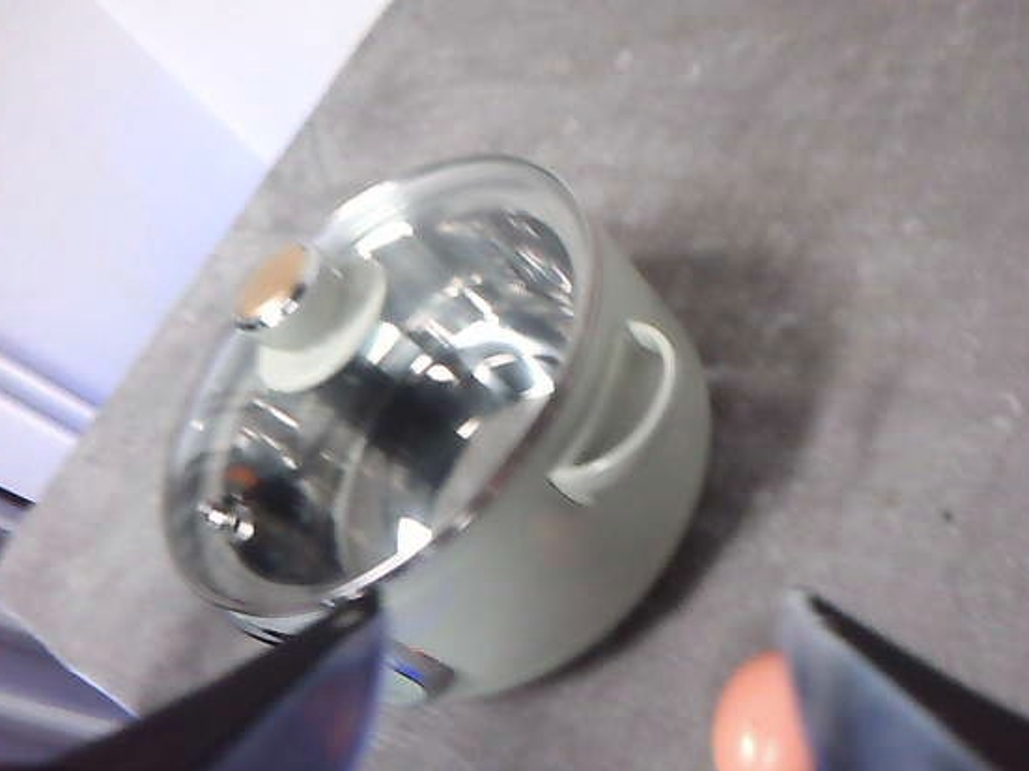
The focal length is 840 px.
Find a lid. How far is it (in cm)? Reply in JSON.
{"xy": [396, 350], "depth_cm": 47.2}
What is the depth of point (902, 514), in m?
0.362
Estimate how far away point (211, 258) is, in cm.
86.1
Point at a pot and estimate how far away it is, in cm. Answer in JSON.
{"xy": [447, 411], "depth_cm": 49.3}
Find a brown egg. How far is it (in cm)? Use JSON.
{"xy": [762, 747], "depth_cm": 31.1}
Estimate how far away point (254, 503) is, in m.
0.422
